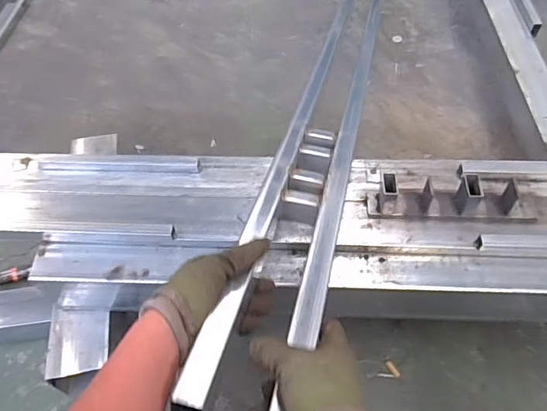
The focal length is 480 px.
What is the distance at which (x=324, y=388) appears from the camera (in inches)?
14.86

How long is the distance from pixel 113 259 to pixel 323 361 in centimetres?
42.3

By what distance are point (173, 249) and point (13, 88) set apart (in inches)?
36.25

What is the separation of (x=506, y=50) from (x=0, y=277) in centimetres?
121.7

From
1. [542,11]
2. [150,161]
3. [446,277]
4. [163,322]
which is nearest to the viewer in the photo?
[163,322]

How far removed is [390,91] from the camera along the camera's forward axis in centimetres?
125.2

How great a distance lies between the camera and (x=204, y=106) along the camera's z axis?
1258 millimetres

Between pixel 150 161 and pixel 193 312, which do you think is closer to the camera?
pixel 193 312

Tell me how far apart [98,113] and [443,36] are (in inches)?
38.74

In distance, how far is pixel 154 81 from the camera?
4.344ft

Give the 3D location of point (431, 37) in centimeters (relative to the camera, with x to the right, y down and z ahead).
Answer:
(44.9, -47.8, 136.1)

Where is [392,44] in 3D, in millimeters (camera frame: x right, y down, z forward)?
(333, -451, 1340)

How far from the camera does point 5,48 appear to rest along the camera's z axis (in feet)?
4.580

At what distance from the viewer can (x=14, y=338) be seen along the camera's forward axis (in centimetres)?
94.2

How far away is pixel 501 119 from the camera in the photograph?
1173mm

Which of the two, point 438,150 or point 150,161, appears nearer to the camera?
point 150,161

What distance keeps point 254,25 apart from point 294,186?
921mm

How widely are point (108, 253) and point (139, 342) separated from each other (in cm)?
32.3

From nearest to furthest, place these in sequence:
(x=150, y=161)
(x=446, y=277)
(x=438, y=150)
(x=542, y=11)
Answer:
(x=446, y=277) → (x=150, y=161) → (x=438, y=150) → (x=542, y=11)

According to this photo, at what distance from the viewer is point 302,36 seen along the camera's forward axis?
138.3cm

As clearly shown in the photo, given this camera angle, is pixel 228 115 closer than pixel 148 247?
No

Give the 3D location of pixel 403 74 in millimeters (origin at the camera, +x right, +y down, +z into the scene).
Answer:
(349, -353, 1285)

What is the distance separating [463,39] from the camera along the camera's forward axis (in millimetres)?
1349
